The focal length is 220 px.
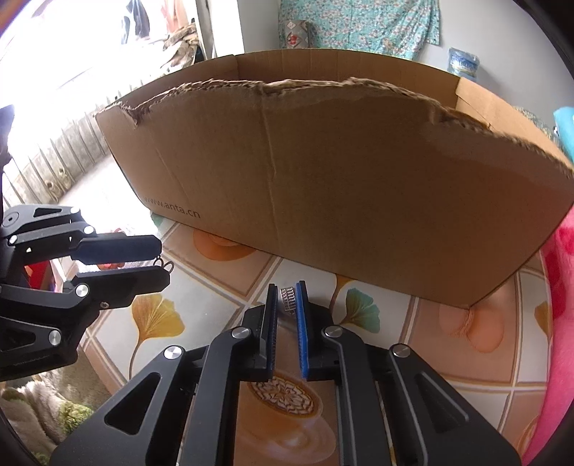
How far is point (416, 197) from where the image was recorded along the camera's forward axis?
2.50 inches

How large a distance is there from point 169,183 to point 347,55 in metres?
0.233

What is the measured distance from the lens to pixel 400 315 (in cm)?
11.1

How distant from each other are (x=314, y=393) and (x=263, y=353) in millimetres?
49

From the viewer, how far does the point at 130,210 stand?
196 millimetres

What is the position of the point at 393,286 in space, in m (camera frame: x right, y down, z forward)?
(0.064, 0.029, 0.115)

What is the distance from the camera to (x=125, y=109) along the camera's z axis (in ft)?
0.273

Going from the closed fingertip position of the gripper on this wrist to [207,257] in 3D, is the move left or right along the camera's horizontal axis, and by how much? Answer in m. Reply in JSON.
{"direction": "left", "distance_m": 0.057}

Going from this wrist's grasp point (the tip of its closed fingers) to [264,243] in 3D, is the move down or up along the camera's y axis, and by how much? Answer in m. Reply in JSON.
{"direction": "up", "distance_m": 0.032}

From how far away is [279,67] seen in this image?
0.730 feet

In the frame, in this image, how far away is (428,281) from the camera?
0.315 ft

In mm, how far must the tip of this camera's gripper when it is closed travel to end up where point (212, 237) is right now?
74

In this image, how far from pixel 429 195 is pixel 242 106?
2.71 inches

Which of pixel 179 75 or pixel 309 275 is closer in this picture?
pixel 309 275

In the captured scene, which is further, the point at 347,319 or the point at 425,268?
the point at 347,319

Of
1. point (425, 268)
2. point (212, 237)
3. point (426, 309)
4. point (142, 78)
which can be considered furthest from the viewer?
point (142, 78)

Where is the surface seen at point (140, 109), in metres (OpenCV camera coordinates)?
(-0.073, -0.064, 0.080)

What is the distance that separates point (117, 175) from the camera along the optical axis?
25.1 cm

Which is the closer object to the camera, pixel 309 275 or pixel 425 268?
pixel 425 268

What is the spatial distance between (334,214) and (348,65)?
0.722 feet

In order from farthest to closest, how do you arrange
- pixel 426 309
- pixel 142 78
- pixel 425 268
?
1. pixel 142 78
2. pixel 426 309
3. pixel 425 268

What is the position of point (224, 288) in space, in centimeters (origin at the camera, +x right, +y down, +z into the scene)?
(-3.8, 3.3, 13.5)

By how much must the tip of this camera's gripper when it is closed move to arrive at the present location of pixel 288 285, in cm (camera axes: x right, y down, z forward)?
(0.1, -0.7, 0.3)

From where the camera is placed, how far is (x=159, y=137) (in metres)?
0.093

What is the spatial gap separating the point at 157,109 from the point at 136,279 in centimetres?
8.2

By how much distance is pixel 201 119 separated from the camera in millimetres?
75

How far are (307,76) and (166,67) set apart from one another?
6.087ft
